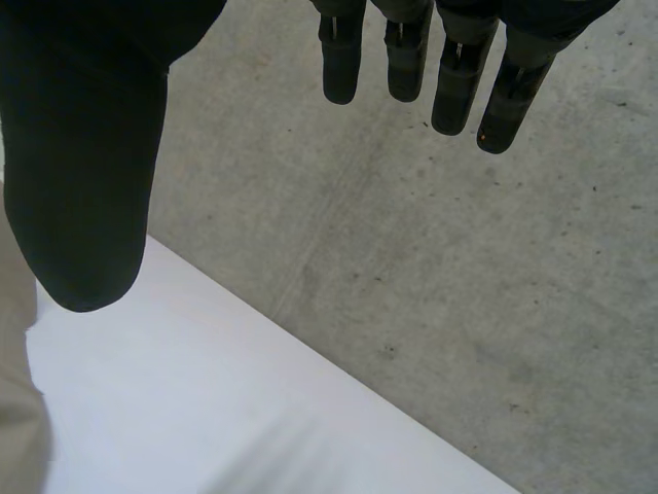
What depth does the camera see pixel (387, 116) at, in cm? Just the number.
67.6
Which is farther away in this picture, pixel (597, 391) or pixel (312, 132)?
pixel (312, 132)
What depth would a depth sensor at the camera report for pixel (605, 185), in cm? Just the number.
57.4
Tell me if pixel (369, 45) is nearer to the camera than 150 cm. Write 1 for yes and 0 for no.
1
Find the distance between pixel (235, 296) and pixel (369, 45). Use cm. Just the number.
50.3
Tell me how far into the scene pixel (279, 85) sits, measured from the camera. Use cm. Just the number.
74.1
How long would a straight line from pixel (597, 391) to pixel (279, 85) be, in cm? Just the number.
71.1
